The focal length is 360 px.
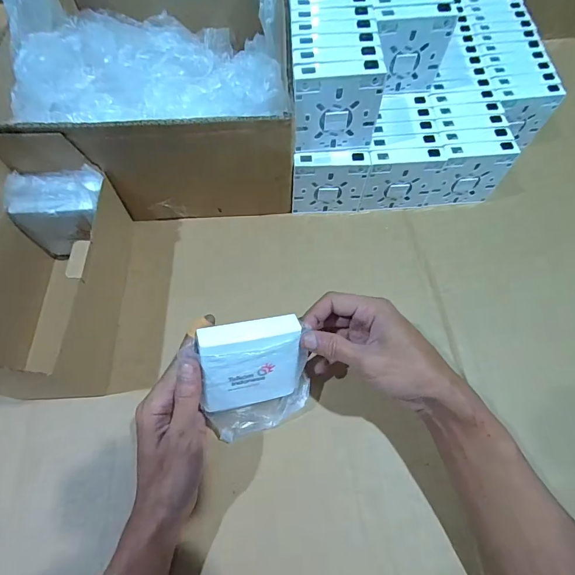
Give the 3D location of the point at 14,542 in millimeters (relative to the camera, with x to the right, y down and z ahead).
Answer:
(-244, 228, 321)

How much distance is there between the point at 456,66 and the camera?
1.534ft

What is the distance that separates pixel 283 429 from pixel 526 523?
206mm

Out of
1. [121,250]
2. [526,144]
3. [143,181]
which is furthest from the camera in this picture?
[526,144]

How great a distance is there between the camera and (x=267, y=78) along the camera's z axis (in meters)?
0.424

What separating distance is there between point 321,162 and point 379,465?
12.61 inches

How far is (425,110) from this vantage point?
17.13 inches

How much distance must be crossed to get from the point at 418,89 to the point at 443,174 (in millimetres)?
112

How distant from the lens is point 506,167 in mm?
426

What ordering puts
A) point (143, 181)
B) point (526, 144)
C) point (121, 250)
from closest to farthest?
point (143, 181)
point (121, 250)
point (526, 144)

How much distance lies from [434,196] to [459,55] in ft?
0.640

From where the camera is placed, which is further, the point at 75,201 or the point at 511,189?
the point at 511,189

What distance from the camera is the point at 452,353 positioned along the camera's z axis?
0.397 metres

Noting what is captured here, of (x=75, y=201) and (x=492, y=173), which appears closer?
(x=75, y=201)

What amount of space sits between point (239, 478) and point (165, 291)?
8.62 inches

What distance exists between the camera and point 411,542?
0.320m

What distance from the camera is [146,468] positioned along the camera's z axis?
0.276 metres

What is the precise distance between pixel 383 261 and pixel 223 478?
0.298 m

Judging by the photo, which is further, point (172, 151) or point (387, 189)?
point (387, 189)

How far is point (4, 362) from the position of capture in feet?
1.171

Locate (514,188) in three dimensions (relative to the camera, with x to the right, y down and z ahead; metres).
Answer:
(0.308, -0.134, 0.487)

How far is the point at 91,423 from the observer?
363 millimetres

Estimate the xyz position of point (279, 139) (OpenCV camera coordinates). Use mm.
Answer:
(-8, -147, 357)
